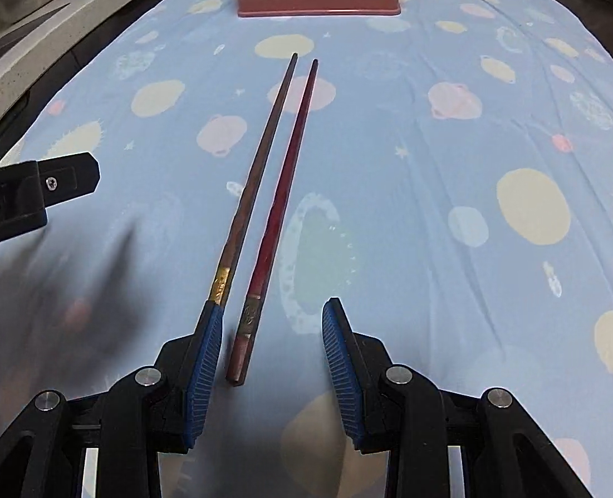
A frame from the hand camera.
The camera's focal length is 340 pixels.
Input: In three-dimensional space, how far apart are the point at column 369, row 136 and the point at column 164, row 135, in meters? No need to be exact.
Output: 0.14
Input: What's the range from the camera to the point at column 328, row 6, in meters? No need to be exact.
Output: 0.30
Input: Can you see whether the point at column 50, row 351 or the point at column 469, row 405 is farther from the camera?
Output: point at column 50, row 351
